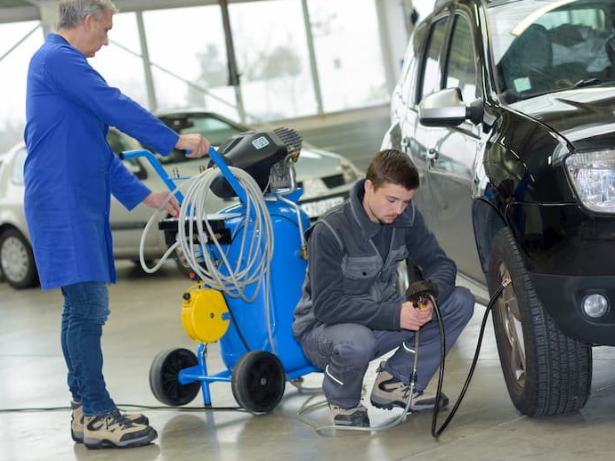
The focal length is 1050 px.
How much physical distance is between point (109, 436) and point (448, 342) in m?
1.37

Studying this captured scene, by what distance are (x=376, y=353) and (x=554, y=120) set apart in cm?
111

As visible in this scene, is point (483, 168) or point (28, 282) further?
point (28, 282)

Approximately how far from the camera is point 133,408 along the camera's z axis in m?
4.79

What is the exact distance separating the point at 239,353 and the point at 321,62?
12991 millimetres

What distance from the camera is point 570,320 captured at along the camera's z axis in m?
3.25

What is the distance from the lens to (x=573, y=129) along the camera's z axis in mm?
3277

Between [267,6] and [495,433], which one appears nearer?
[495,433]

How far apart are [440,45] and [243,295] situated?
62.6 inches

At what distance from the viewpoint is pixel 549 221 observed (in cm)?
326

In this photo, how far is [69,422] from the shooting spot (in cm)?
465

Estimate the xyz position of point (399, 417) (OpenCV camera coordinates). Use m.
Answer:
(0.34, 0.70, 3.93)

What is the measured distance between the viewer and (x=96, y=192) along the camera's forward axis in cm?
411

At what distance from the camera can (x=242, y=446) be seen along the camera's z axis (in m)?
3.91

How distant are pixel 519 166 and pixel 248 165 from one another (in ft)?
4.23

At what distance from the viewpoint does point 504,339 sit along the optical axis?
151 inches

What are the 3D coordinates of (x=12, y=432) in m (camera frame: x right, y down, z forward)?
(-1.28, 0.88, 4.58)

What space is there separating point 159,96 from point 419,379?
12.1 meters

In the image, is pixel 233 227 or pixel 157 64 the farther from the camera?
pixel 157 64

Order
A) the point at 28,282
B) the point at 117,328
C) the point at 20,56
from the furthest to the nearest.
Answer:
the point at 20,56, the point at 28,282, the point at 117,328

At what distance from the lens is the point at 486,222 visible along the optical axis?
3.91m

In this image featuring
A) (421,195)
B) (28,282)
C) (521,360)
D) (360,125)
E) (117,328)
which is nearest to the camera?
(521,360)

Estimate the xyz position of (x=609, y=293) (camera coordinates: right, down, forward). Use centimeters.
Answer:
(91, 19, 318)
